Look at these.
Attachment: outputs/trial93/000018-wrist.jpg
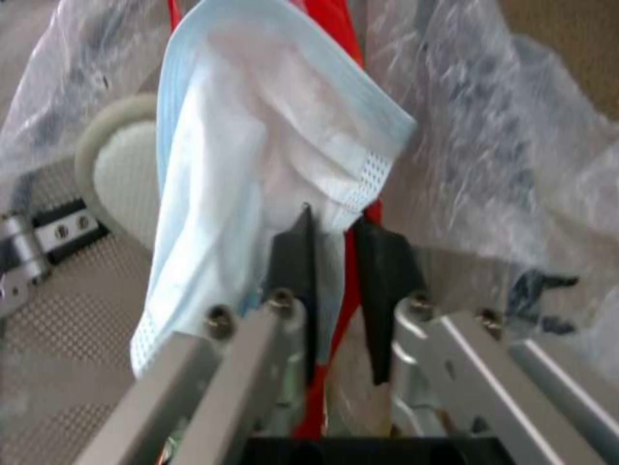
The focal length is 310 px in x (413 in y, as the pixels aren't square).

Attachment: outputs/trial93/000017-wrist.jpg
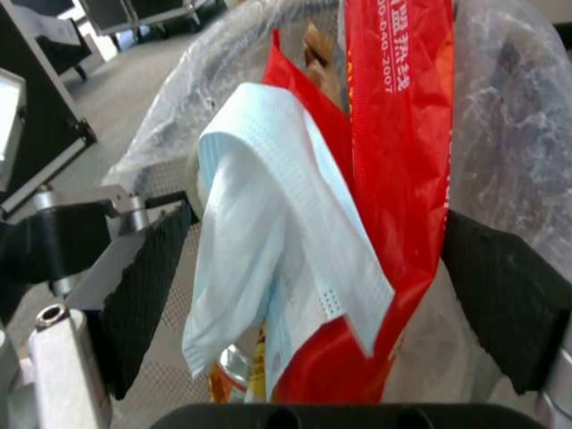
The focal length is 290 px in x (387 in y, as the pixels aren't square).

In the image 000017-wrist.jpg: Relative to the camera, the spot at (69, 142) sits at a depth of one hundred thirty-five centimetres.
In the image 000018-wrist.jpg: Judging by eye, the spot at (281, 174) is thirteen centimetres from the camera.
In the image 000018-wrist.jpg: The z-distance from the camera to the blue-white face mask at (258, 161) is twelve centimetres.
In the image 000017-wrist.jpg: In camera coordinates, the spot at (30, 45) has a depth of one hundred nineteen centimetres.
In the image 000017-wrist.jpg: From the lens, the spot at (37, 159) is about one hundred twenty-six centimetres away.
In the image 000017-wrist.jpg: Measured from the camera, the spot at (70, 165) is one hundred thirty-six centimetres away.
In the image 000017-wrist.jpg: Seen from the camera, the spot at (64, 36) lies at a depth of one hundred thirty centimetres.
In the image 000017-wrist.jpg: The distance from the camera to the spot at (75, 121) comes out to one hundred thirty-six centimetres.
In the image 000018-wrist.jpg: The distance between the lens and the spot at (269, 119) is twelve centimetres.
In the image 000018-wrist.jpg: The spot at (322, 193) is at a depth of twelve centimetres.
